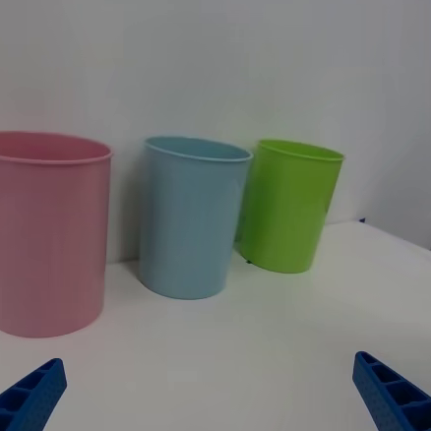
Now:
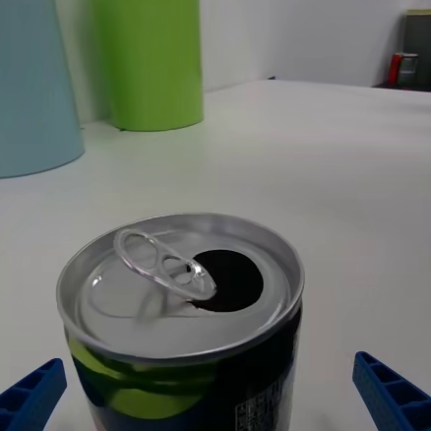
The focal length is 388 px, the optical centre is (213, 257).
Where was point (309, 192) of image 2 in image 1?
hidden
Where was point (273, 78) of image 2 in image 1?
[363, 220]
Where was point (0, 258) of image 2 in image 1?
[194, 387]
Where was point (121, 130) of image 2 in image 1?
[248, 262]
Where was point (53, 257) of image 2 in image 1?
[229, 397]
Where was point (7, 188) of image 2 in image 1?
[177, 310]
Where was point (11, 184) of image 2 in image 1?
[179, 307]
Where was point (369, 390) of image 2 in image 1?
on the gripper
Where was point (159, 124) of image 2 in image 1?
[280, 268]
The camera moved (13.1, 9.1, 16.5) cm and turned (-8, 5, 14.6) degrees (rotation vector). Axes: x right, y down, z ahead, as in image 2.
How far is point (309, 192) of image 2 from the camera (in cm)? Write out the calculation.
Match in image 1: hidden, so can't triangulate
Depth by eye ≈ 36.6 cm
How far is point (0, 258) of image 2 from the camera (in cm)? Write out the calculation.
Match in image 1: (194, 387)
Lens distortion: small
Without the rotation = (194, 387) rotated by (8, -5, -14.6) degrees = (187, 335)
Parallax in x = 187 - 0 = 187 px
Pixels from centre = 187 - 213 = -26 px
Depth = (focal length × move right - pixels from centre × move ahead) / parallax = (388 × 13.1 - (-26) × 16.5) / 187 = (5082.8 - (-429)) / 187 = 5511.8 / 187 = 29.5 cm
